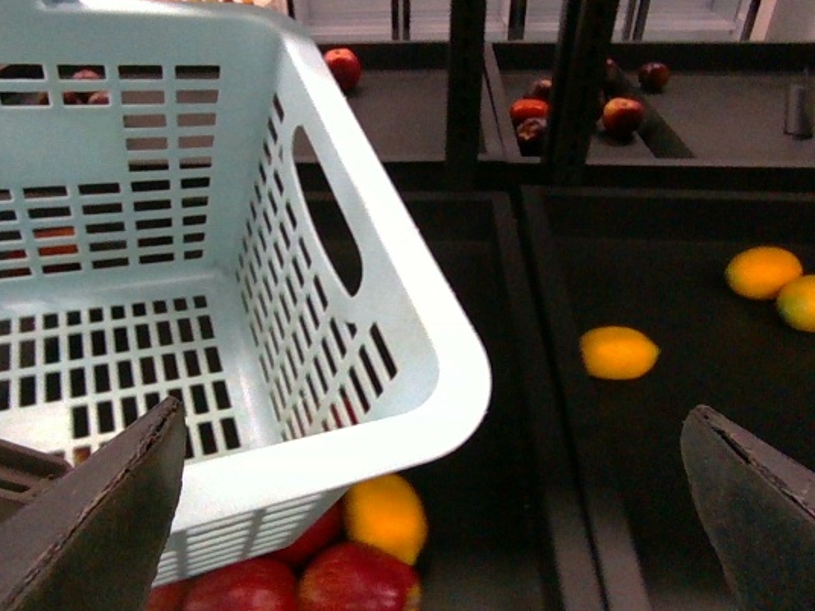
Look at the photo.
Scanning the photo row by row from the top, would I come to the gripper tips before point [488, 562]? Yes.
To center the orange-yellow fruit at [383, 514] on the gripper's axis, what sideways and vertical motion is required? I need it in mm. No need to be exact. Move the gripper 9 millimeters to the left and 246 millimeters down.
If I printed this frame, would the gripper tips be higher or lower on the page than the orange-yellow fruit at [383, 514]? In the frame, the gripper tips appear higher than the orange-yellow fruit at [383, 514].
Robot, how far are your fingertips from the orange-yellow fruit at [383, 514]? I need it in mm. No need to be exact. Close to 307 millimeters.
